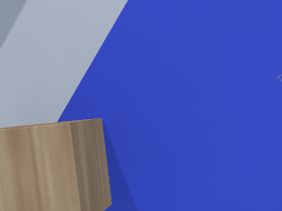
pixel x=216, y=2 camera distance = 6.3 inches
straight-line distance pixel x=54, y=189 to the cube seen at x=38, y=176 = 0.2 inches
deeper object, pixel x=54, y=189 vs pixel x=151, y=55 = Pixel x=151, y=55
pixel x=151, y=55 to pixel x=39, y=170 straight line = 2.1 inches
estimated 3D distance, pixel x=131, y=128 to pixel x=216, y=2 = 2.0 inches
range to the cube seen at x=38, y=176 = 5.6 inches
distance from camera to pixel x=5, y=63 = 6.9 inches
